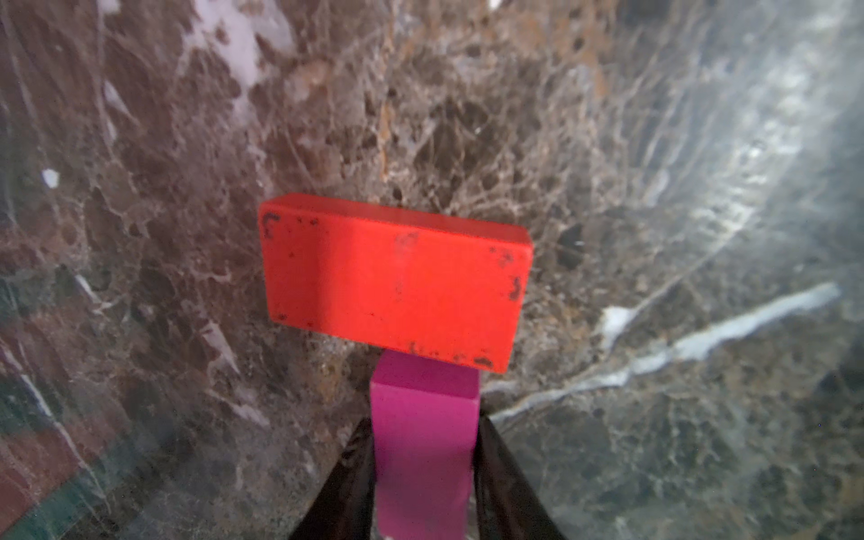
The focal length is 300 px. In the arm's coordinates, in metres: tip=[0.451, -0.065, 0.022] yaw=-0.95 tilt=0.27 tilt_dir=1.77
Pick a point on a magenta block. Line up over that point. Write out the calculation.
Magenta block: pixel (426, 402)
Going straight down, the gripper lands at: (424, 433)
Offset right in the picture ≈ 0.003 m
Offset up in the picture ≈ 0.021 m
Picture right, in the arm's axes = (cos(yaw), sin(yaw)) = (cos(-0.95), sin(-0.95)) = (0.582, -0.813)
Picture up, in the arm's axes = (-sin(yaw), cos(yaw)) = (0.813, 0.582)
Move = offset right × picture right + offset up × picture up = 0.003 × (0.582, -0.813) + 0.021 × (0.813, 0.582) = (0.019, 0.010) m
Goal = tip + move = (0.451, -0.065) + (0.019, 0.010) = (0.470, -0.055) m
Length of the move = √(0.019² + 0.010²) = 0.021 m
Lined up already (within 0.02 m)? 0.021 ≥ 0.02, so no
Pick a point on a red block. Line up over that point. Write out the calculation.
Red block: pixel (394, 279)
Going straight down, the gripper lands at: (424, 433)
Offset right in the picture ≈ -0.004 m
Offset up in the picture ≈ 0.053 m
Picture right, in the arm's axes = (cos(yaw), sin(yaw)) = (cos(-0.95), sin(-0.95)) = (0.582, -0.813)
Picture up, in the arm's axes = (-sin(yaw), cos(yaw)) = (0.813, 0.582)
Move = offset right × picture right + offset up × picture up = -0.004 × (0.582, -0.813) + 0.053 × (0.813, 0.582) = (0.041, 0.034) m
Goal = tip + move = (0.451, -0.065) + (0.041, 0.034) = (0.492, -0.031) m
Length of the move = √(0.041² + 0.034²) = 0.053 m
Lined up already (within 0.02 m)? 0.053 ≥ 0.02, so no
